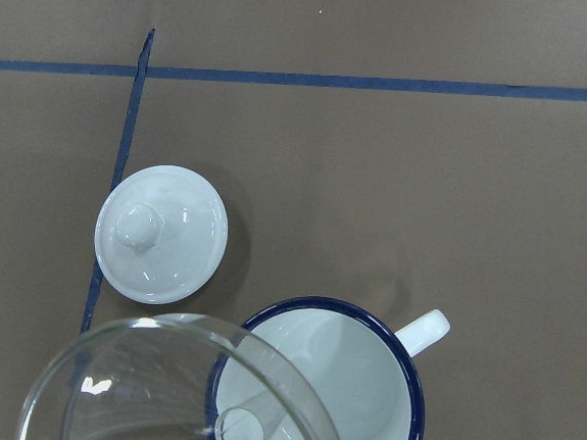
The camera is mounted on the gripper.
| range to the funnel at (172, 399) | 0.231 metres |
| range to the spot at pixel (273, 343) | 0.259 metres |
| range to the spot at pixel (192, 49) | 0.407 metres |
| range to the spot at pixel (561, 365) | 0.304 metres |
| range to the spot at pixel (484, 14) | 0.361 metres |
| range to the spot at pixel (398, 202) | 0.347 metres |
